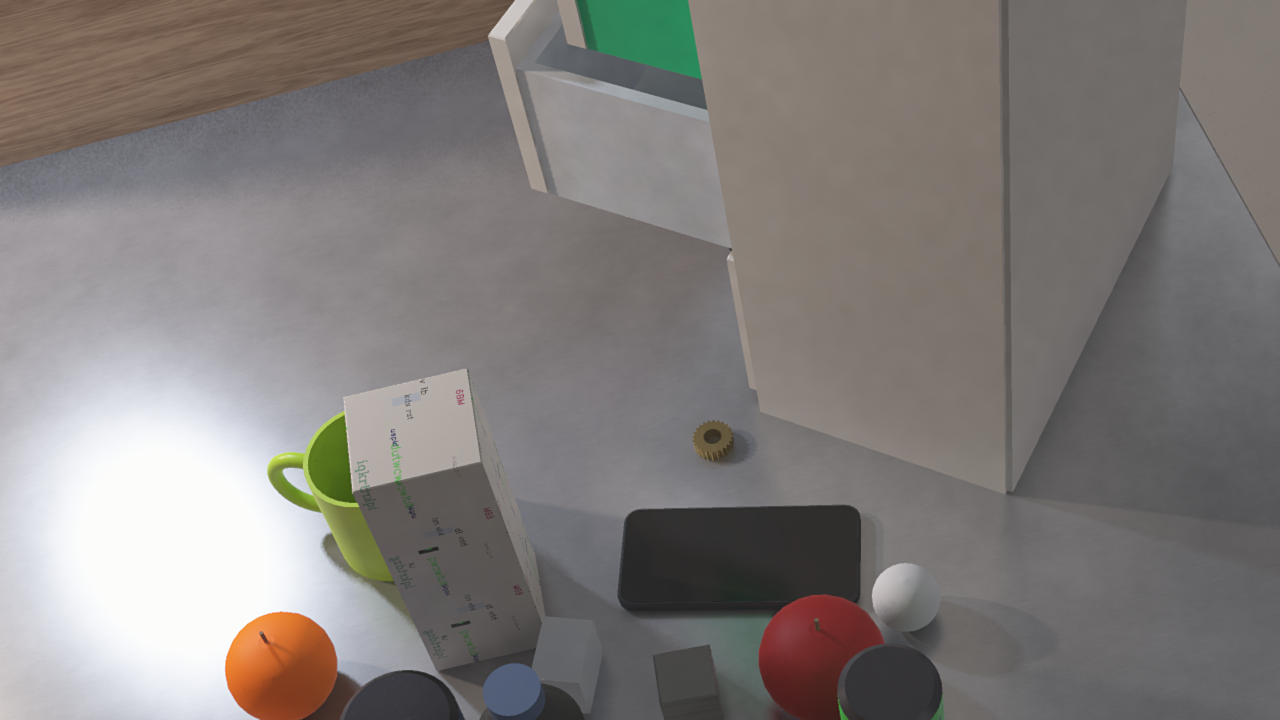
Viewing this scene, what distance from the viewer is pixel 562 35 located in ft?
3.851

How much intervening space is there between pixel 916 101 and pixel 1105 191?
0.856ft

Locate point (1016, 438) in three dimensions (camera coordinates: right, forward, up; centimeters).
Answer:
(22.5, 119.0, -4.7)

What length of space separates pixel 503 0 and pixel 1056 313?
21.57 inches

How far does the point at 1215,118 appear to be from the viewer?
8.377 ft

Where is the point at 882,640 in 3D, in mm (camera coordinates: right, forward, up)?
(137, 1125, -159)

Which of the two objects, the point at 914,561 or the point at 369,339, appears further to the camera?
the point at 369,339

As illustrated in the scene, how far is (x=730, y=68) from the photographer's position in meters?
1.039

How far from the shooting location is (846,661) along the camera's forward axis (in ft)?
3.613

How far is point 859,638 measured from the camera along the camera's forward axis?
110.8cm

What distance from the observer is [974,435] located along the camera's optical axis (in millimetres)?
1191

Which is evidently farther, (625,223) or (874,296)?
(625,223)

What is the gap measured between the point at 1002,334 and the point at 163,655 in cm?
55.6

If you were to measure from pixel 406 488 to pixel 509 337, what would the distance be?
1.029 ft

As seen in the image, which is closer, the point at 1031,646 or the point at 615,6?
the point at 615,6

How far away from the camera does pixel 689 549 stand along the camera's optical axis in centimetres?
122.5

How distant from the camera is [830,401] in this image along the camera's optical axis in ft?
4.070
